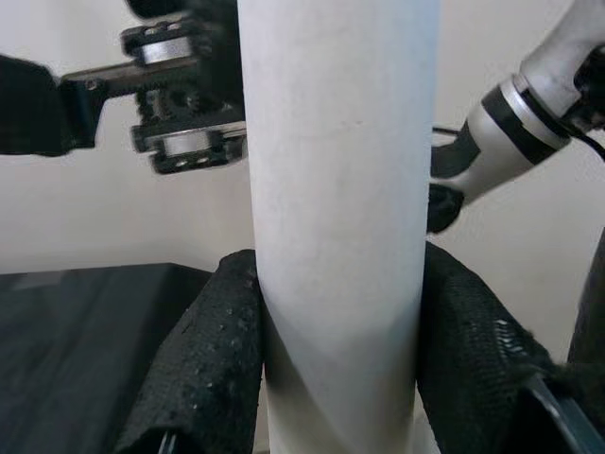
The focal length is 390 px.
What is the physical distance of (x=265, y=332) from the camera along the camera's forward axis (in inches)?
3.01

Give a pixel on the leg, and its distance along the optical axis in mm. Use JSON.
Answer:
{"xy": [336, 209], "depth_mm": 63}

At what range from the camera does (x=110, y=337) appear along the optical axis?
1.468 ft

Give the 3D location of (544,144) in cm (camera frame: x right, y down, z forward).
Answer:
(17.0, -5.6, 27.2)

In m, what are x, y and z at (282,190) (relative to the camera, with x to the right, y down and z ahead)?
(-0.004, -0.006, 0.065)

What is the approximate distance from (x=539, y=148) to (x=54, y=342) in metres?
0.534

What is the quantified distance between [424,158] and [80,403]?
433 millimetres

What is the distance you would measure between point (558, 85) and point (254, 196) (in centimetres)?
26.7

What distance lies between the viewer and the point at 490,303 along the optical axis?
0.216 feet

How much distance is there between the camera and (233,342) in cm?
6.1

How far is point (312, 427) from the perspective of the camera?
77mm

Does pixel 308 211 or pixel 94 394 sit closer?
pixel 308 211

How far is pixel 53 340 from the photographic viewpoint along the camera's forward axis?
1.485ft

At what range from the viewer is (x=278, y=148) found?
2.52 inches

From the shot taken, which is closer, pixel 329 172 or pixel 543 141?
pixel 329 172

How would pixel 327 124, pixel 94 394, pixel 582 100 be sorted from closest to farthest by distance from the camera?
pixel 327 124 < pixel 582 100 < pixel 94 394

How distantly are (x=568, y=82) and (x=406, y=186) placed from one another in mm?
254

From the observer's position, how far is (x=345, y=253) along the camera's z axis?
0.064 metres
